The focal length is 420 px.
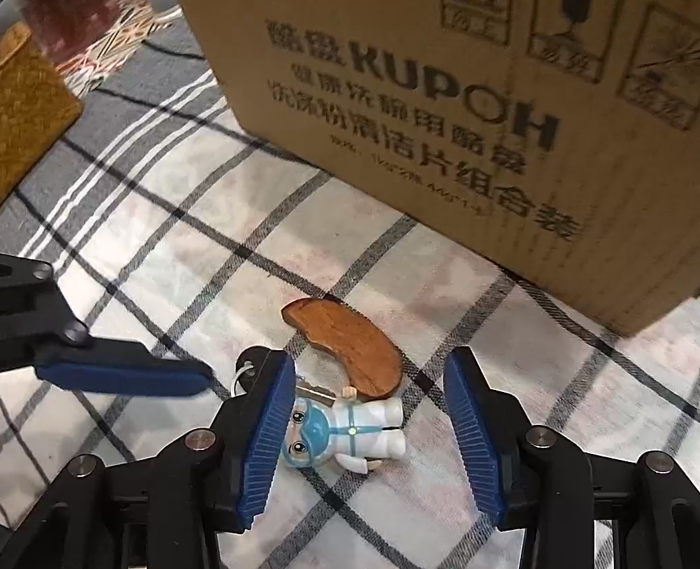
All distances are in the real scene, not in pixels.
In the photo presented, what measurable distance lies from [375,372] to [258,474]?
77 millimetres

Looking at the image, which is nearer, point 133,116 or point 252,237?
point 252,237

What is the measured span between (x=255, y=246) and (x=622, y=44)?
0.570 ft

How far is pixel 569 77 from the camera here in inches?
2.80

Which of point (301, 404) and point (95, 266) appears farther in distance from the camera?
point (95, 266)

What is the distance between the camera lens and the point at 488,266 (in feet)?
0.56

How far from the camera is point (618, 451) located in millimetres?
130

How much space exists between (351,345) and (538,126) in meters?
0.10

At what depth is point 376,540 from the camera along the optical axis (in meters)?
0.14

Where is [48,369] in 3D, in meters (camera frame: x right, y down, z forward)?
(-0.090, 0.027, 0.098)

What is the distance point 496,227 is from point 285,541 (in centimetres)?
14.6

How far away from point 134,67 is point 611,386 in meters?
0.41

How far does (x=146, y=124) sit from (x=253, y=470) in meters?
0.27

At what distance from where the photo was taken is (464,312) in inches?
6.53

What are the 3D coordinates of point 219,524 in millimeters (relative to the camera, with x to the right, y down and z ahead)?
(-25, 45, 66)

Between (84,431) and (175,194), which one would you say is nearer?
(84,431)

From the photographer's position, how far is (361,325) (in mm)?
161

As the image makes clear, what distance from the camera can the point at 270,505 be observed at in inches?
5.84

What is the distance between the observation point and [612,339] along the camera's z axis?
147 mm

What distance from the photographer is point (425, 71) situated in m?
0.10

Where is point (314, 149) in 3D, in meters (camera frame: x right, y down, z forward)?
(-0.017, -0.063, 0.189)

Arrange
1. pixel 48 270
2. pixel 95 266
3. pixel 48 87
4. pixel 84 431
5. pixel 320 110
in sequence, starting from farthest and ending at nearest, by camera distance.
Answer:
pixel 48 87 → pixel 95 266 → pixel 84 431 → pixel 320 110 → pixel 48 270

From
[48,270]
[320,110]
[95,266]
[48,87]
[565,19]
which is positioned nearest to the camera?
[565,19]
